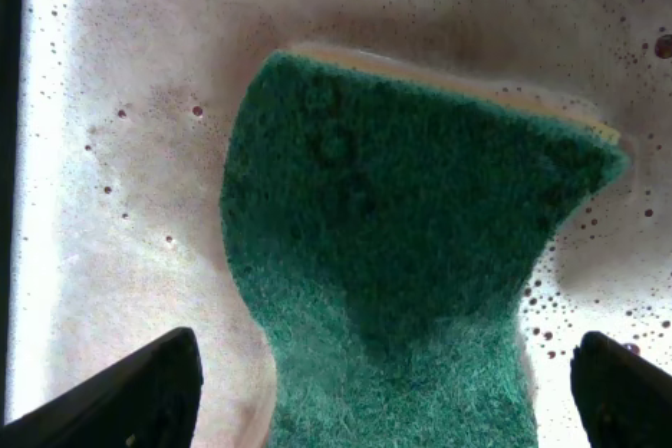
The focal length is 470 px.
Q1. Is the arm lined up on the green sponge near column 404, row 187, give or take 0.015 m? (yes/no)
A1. no

